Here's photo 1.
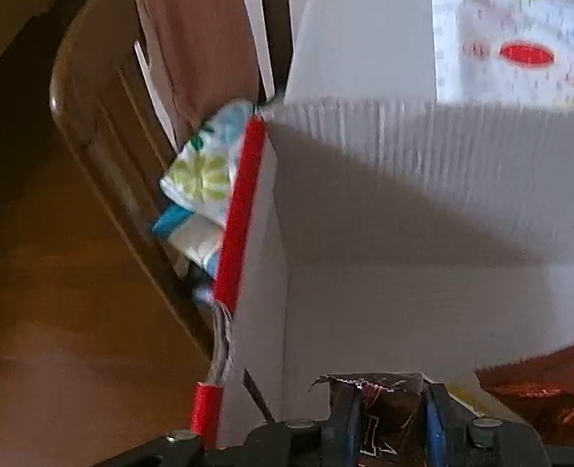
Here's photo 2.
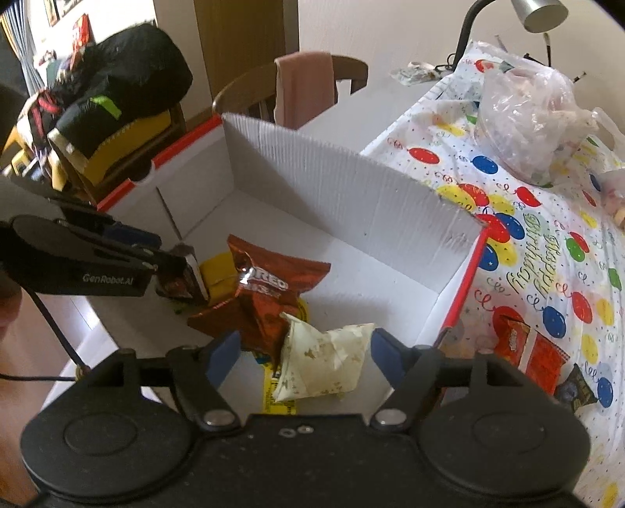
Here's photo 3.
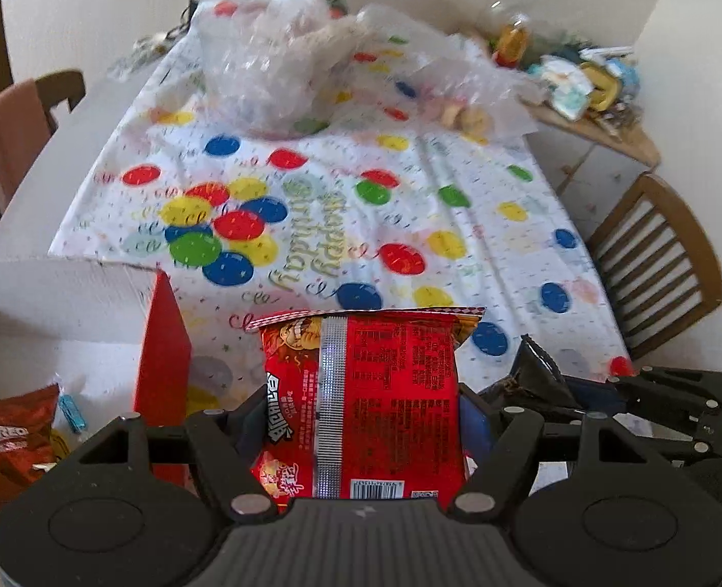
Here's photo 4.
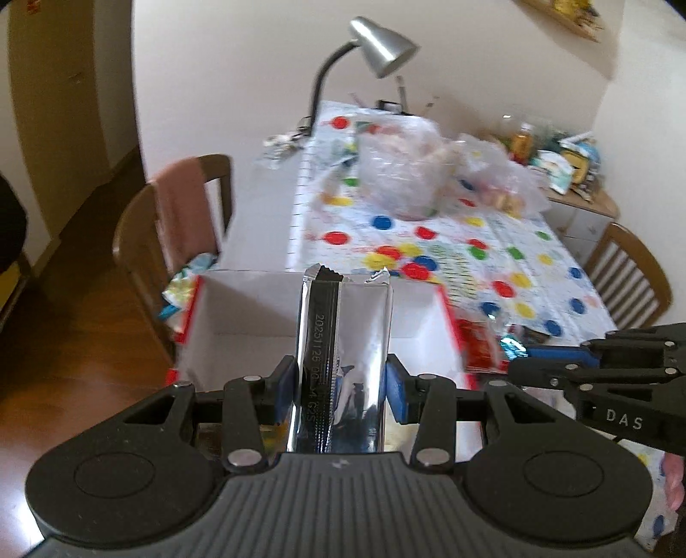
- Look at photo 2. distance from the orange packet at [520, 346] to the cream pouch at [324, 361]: 17.3 centimetres.
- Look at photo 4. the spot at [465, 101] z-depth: 90.1 centimetres.
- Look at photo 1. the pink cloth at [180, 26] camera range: 58.8 centimetres.
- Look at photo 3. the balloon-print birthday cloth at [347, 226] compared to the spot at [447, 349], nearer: The spot at [447, 349].
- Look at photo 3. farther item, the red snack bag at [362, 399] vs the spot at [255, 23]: The spot at [255, 23].
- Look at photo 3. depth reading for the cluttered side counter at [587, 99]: 68.5 centimetres.
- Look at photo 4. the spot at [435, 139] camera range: 55.8 centimetres.
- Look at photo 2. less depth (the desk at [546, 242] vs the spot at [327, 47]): The desk at [546, 242].
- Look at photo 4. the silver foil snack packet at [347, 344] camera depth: 12.8 centimetres.
